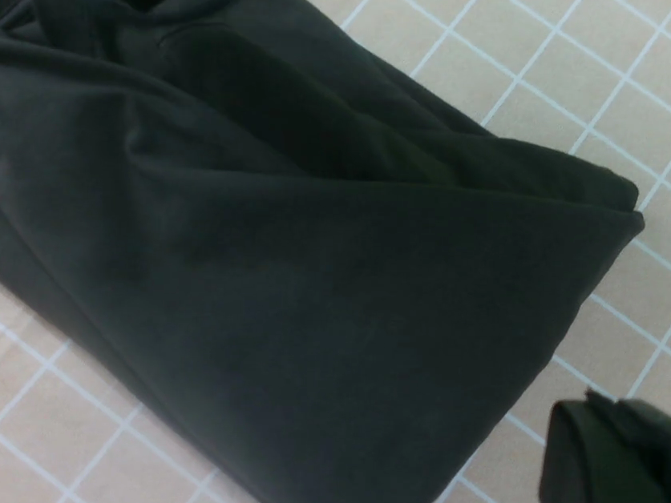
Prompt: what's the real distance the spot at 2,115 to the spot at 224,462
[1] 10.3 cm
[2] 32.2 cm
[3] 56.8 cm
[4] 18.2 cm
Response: [4] 18.2 cm

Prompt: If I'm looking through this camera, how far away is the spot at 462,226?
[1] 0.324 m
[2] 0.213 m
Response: [1] 0.324 m

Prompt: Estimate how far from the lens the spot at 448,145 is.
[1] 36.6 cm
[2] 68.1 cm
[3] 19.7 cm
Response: [1] 36.6 cm

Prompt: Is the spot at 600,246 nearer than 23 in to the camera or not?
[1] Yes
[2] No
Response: [1] Yes

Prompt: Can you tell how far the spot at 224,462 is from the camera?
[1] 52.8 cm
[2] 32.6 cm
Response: [2] 32.6 cm

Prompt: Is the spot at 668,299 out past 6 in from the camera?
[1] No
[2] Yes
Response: [2] Yes

